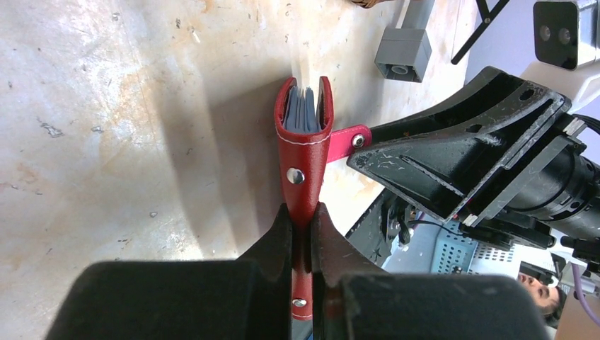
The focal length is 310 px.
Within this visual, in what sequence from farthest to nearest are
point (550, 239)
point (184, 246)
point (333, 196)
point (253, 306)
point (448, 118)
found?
point (550, 239)
point (333, 196)
point (448, 118)
point (184, 246)
point (253, 306)

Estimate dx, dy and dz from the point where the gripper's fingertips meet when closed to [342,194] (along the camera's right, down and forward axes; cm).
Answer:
(3.1, 0.1, 11.1)

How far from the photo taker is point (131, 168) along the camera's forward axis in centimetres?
11.0

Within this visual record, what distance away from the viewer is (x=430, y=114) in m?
0.222

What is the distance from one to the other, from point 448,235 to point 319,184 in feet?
2.306

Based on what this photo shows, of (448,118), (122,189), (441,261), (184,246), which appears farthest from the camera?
(441,261)

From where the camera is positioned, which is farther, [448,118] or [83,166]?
[448,118]

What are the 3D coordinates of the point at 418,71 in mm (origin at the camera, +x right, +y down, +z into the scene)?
(88, -76, 236)

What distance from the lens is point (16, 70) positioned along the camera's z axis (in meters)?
0.079

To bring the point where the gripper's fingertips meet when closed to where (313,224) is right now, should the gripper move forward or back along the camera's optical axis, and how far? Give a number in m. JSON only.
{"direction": "back", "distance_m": 0.034}

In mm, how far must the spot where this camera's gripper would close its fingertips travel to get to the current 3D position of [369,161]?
76

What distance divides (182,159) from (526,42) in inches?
24.04

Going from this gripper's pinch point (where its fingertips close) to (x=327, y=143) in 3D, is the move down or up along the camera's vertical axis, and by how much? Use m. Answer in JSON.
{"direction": "up", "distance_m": 0.029}

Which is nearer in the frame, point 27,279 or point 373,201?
point 27,279

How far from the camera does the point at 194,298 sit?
3.1 cm

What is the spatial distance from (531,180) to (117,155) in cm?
23.2

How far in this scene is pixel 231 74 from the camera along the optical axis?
0.442 feet

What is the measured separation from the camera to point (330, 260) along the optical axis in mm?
80

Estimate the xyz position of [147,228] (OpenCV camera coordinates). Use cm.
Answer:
(-6.3, 2.3, 12.1)

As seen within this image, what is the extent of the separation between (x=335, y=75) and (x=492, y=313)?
0.617ft

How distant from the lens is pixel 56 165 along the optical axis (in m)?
0.091

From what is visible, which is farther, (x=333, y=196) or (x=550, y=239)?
(x=550, y=239)

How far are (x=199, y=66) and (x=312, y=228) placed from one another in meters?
0.077

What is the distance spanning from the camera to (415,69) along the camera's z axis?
0.230 meters

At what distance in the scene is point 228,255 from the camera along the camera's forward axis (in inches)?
6.49

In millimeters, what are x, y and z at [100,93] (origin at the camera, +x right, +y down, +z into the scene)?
(-65, -24, 95)
